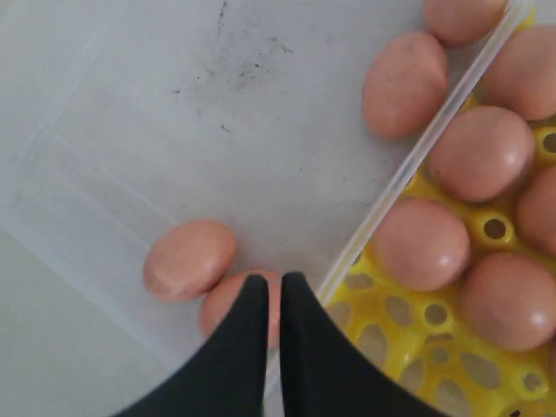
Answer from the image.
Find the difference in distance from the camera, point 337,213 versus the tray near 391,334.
6 cm
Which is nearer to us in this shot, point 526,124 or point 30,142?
point 526,124
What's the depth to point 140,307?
28 cm
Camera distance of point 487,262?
19 cm
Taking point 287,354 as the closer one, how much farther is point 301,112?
19 cm
